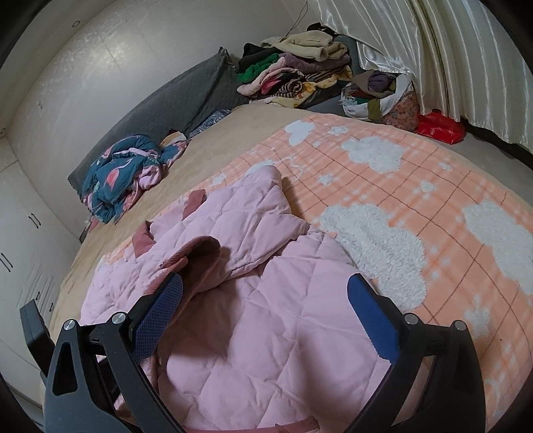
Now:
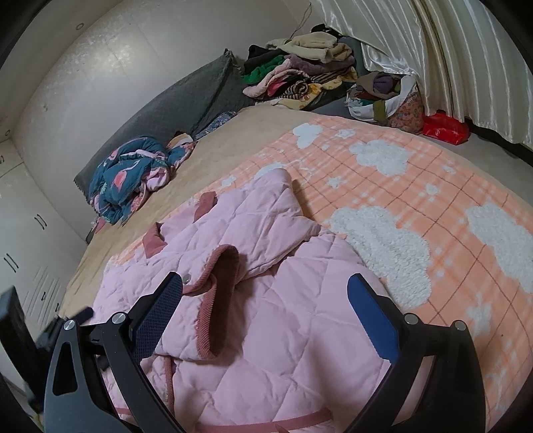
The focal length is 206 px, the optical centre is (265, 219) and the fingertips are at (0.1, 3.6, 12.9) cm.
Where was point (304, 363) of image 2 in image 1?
[290, 369]
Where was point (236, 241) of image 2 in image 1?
[221, 239]
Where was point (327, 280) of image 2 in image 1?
[315, 281]
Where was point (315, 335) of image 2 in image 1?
[301, 339]
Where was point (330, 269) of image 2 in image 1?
[318, 269]
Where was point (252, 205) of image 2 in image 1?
[239, 202]
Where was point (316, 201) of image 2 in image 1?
[306, 198]
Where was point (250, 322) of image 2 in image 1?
[235, 324]
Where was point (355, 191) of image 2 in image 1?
[347, 188]
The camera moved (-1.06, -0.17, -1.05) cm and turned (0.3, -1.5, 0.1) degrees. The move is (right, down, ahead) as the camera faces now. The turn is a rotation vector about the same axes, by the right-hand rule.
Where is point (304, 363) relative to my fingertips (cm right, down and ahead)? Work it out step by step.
Same point in image 1: (290, 369)
Lens distortion: too large to triangulate
Depth: about 14.6 cm
Right of the camera: about 3.4 cm
Down from the camera: about 12.8 cm
Offset = (right, down, depth) - fingertips = (3.4, 12.8, 14.6) - (0.1, 3.6, 12.9) = (3.3, 9.2, 1.7) cm
Is that point where the fingertips would close? no
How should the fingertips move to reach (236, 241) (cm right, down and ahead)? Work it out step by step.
Same point in image 1: (221, 239)
Lens distortion: small
With the camera's turn undone = (221, 239) rotated by (-0.3, 1.5, -0.1) degrees = (227, 240)
Parallax in x = 227 - 236 = -9 px, too small to triangulate
Depth: about 28.5 cm
Right of the camera: about -4.1 cm
Down from the camera: about 3.2 cm
Offset = (right, down, depth) - fingertips = (-4.1, 3.2, 28.5) - (0.1, 3.6, 12.9) = (-4.2, -0.4, 15.6) cm
Is that point where the fingertips would close? no
